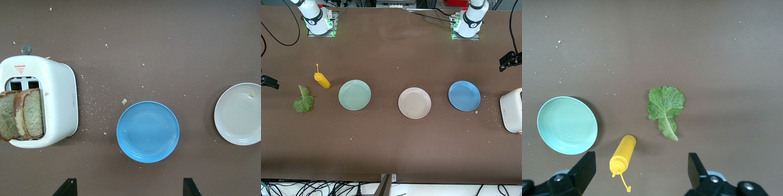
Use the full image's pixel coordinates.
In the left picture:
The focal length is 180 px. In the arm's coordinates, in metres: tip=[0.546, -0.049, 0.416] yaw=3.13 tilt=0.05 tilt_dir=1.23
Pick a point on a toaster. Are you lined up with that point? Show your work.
Toaster: at (61, 104)
Going straight down, the gripper lands at: (141, 115)
Offset right in the image: about -0.200 m
Offset up in the image: about 0.048 m
Image right, in the arm's axes = (cos(yaw), sin(yaw)) = (cos(3.13), sin(3.13)) = (-1.000, 0.012)
Image up, in the arm's axes = (-sin(yaw), cos(yaw)) = (-0.012, -1.000)
Move = offset right * image right + offset up * image up = -0.200 * (-1.000, 0.012) + 0.048 * (-0.012, -1.000) = (0.199, -0.050) m
Goal = tip + move = (0.546, -0.049) + (0.199, -0.050) = (0.745, -0.099) m
Distance to move = sqrt(0.199^2 + (-0.050)^2) = 0.205 m
Lined up (within 0.02 m)? 0.205 >= 0.02, so no
